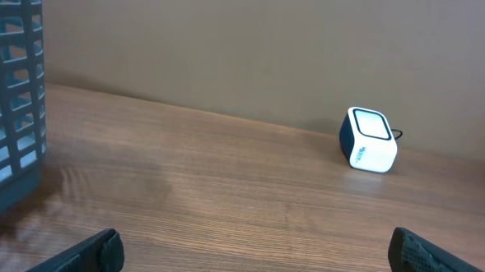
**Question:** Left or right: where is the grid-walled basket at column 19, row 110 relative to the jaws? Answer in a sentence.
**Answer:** For the grid-walled basket, it's left.

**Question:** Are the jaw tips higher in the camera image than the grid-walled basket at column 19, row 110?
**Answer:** No.

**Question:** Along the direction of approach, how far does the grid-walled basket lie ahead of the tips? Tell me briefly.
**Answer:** About 0.174 m, forward only.

